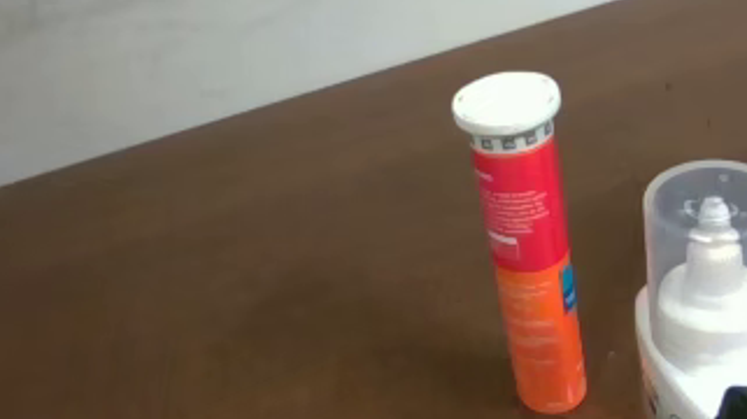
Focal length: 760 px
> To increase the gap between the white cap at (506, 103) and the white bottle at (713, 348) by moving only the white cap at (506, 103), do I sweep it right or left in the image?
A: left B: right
A
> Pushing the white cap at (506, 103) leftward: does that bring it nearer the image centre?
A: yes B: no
A
